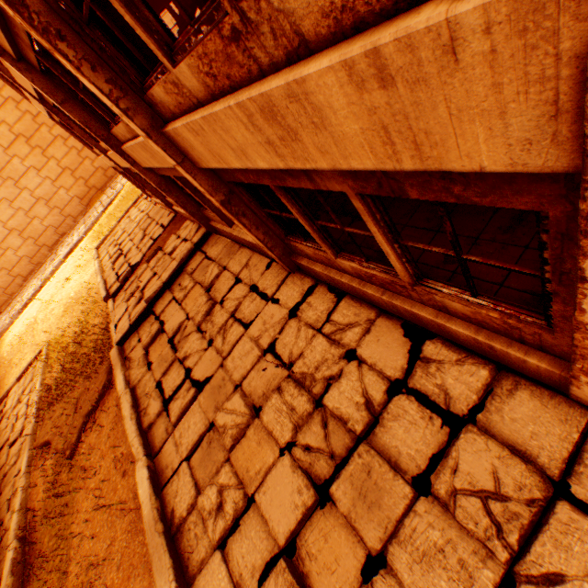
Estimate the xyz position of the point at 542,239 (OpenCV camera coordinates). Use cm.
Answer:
(147, -32, 174)

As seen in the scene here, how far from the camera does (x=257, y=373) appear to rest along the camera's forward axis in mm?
5492

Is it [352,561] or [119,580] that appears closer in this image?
[352,561]

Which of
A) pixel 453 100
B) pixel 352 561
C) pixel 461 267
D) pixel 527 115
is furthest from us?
pixel 352 561

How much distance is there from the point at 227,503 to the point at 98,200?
35338 millimetres

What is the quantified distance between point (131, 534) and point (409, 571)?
5.62 metres

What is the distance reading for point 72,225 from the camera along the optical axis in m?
31.8

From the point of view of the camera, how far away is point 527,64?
929mm

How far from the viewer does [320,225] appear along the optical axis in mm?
3973

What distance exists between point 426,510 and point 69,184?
39.4 metres

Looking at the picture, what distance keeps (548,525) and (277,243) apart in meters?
5.13

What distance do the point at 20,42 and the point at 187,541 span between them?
361 inches

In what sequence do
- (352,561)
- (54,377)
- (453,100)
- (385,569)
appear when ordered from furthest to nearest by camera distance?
(54,377) > (352,561) > (385,569) > (453,100)

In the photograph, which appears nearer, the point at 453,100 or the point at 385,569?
the point at 453,100

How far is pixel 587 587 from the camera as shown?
7.36ft

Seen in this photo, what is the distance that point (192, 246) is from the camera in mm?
10094

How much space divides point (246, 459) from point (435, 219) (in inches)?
186

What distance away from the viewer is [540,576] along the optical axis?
2.41 m

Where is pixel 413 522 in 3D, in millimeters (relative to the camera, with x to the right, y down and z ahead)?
(1242, 2365, 3045)

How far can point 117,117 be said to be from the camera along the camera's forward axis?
6043 millimetres

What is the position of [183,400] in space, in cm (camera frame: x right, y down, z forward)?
(-239, 229, 635)

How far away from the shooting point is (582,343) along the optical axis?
192 centimetres

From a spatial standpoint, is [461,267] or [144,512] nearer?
[461,267]
